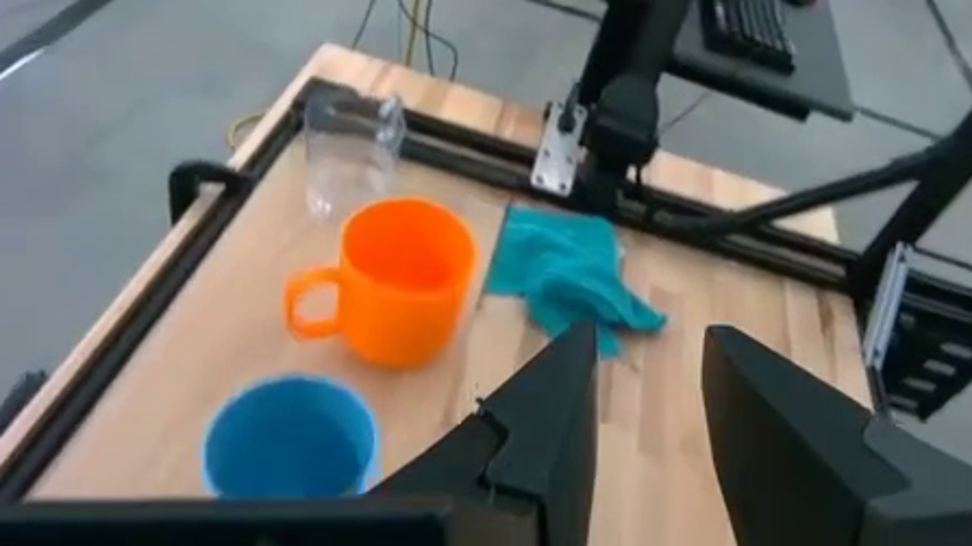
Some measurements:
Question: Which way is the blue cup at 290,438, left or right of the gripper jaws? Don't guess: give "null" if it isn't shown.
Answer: Left, as far as I can tell.

